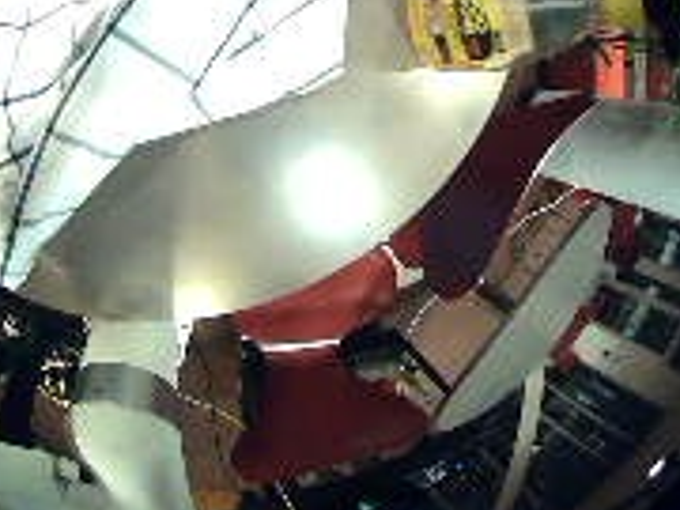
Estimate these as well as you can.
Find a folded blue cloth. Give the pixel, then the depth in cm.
folded blue cloth not visible

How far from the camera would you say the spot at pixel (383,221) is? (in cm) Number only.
30.8

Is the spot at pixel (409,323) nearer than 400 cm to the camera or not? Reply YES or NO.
YES

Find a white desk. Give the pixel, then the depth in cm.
(292,198), 25.1 cm

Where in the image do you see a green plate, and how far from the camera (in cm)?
not in frame

